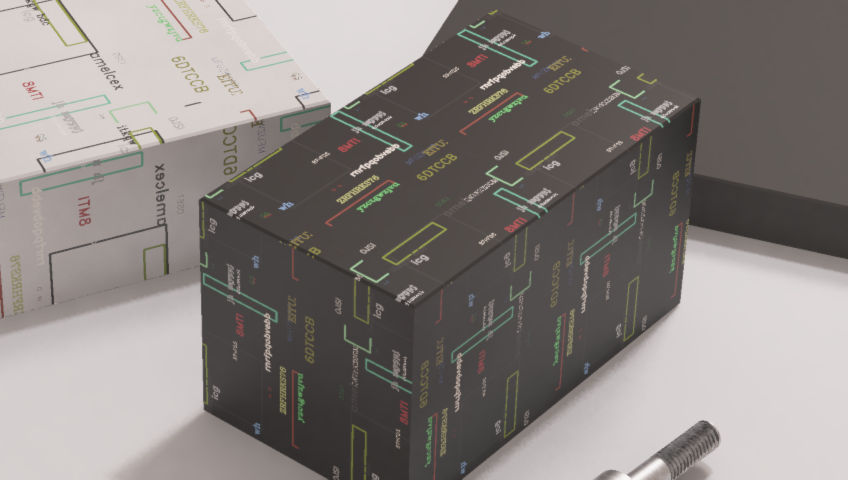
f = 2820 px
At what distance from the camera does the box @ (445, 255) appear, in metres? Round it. 0.80
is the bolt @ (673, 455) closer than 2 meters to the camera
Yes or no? Yes.
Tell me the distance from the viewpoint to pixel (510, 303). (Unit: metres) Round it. 0.83
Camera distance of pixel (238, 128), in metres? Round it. 0.91
